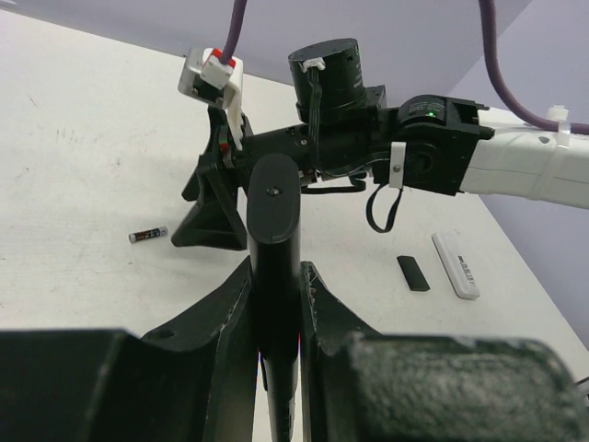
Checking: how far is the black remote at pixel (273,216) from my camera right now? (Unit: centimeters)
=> 8.9
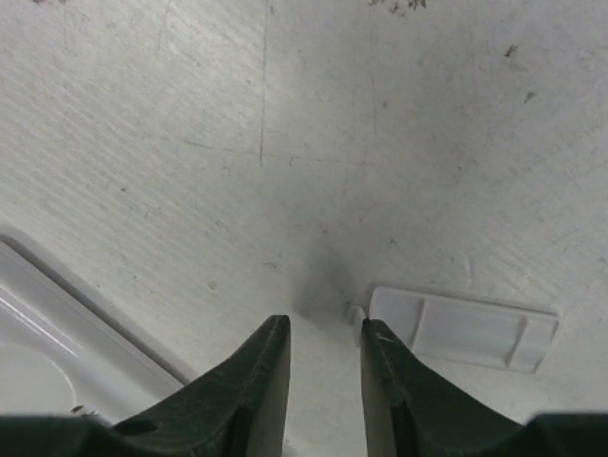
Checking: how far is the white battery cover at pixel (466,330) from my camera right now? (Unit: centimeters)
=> 15.7
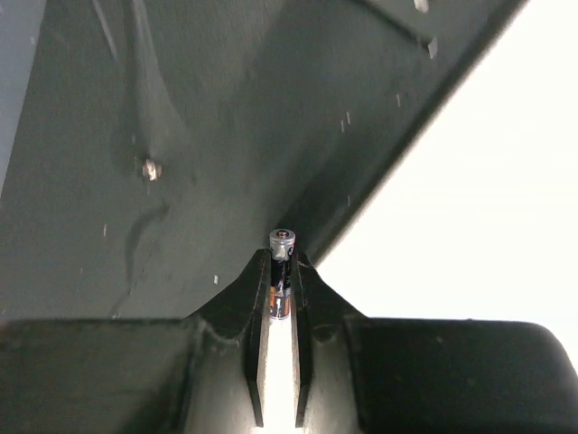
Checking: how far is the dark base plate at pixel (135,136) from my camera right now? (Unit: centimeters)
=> 14.0
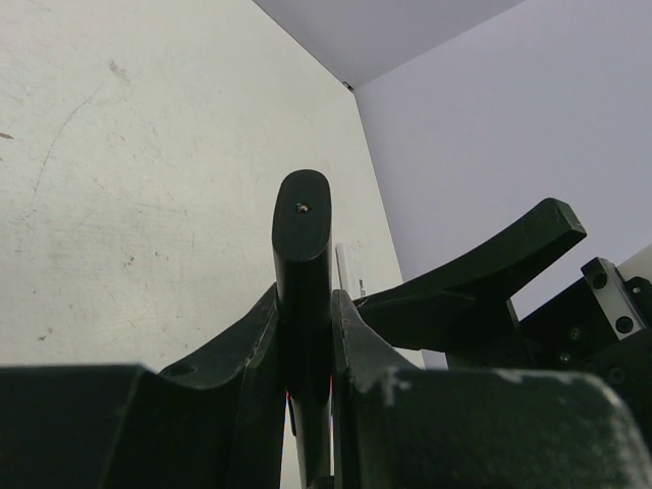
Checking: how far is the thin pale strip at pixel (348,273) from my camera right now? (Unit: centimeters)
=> 60.7
